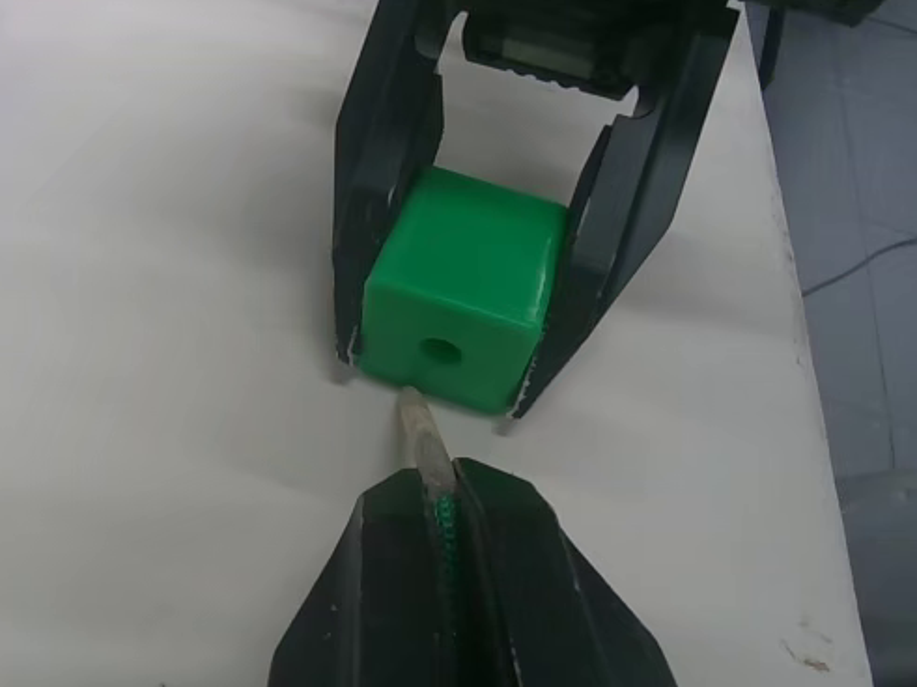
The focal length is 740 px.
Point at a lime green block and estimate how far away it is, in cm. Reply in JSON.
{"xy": [456, 294], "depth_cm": 12.1}
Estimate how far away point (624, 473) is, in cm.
13.8
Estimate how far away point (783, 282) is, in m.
0.17
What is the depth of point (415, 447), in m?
0.12
